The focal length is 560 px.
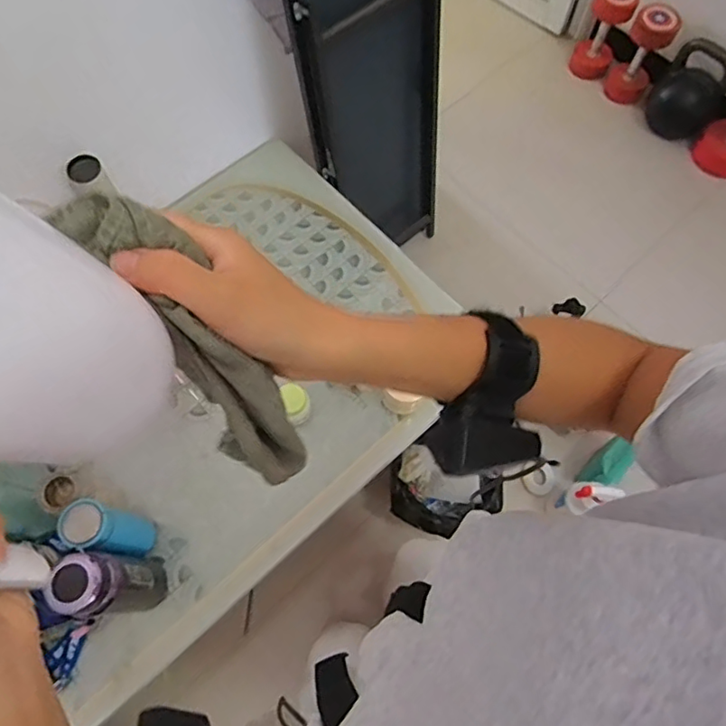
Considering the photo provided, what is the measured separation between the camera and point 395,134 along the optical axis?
1.360 metres

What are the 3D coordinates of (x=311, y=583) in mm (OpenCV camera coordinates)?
(-141, 611, 1564)

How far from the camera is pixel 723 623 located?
0.648ft

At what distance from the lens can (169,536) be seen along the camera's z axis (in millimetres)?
950

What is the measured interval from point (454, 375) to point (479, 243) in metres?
1.422

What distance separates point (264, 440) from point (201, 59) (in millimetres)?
913

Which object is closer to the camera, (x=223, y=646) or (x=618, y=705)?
(x=618, y=705)

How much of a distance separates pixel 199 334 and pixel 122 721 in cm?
124.9

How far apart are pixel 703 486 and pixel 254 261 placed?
0.237m

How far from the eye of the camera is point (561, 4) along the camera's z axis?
1942 mm

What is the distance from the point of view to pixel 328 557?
5.226 ft

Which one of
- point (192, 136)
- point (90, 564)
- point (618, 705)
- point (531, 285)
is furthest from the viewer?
point (531, 285)

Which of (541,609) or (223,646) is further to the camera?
(223,646)

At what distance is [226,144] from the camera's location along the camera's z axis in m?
1.110

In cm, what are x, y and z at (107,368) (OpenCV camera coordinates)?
(-9.9, 0.2, 21.9)

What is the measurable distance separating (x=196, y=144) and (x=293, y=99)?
0.209 m

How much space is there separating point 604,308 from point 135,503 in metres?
1.280

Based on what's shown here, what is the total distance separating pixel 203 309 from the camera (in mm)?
260

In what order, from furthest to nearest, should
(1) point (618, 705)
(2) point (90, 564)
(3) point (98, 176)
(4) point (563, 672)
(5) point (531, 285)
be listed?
(5) point (531, 285)
(3) point (98, 176)
(2) point (90, 564)
(4) point (563, 672)
(1) point (618, 705)

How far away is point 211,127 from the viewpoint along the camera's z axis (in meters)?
1.074

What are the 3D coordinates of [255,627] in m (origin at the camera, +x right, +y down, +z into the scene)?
(-0.274, 0.677, 1.447)

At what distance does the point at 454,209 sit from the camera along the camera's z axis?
168.2cm

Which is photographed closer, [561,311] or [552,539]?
[552,539]
